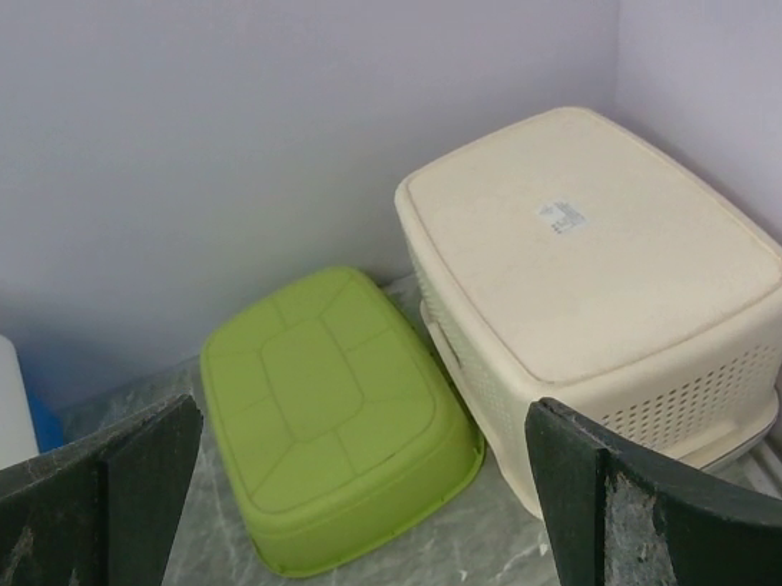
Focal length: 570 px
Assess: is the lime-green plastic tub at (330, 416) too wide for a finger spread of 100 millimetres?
Yes.
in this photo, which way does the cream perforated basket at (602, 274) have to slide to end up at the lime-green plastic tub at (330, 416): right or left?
Left.
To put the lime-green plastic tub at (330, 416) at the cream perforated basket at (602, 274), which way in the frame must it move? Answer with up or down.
Up.
